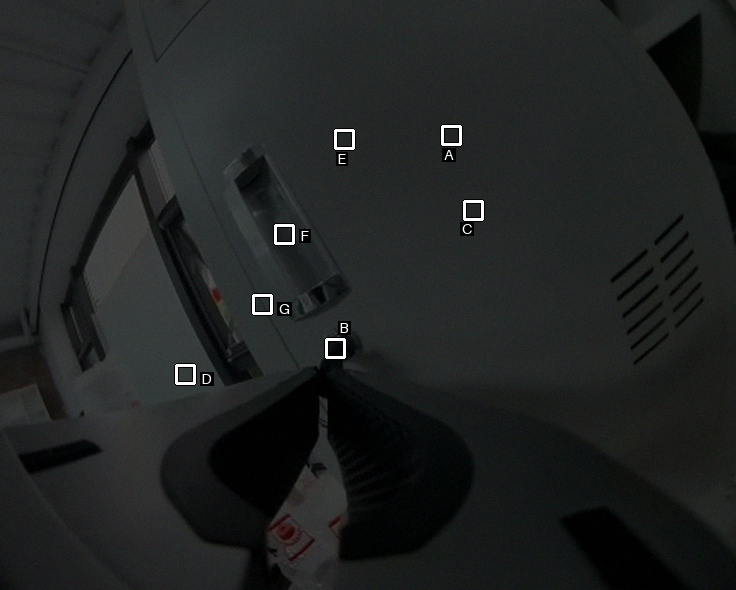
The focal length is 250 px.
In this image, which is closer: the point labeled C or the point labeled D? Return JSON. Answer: {"estimate": "point labeled C"}
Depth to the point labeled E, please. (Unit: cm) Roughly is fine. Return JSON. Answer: {"estimate_cm": 12}
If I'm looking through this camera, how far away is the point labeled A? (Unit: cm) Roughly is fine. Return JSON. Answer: {"estimate_cm": 11}
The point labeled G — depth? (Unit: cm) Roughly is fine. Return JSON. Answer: {"estimate_cm": 15}
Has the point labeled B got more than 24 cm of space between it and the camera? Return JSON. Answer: {"estimate": false}
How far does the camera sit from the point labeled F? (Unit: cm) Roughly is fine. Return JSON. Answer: {"estimate_cm": 13}
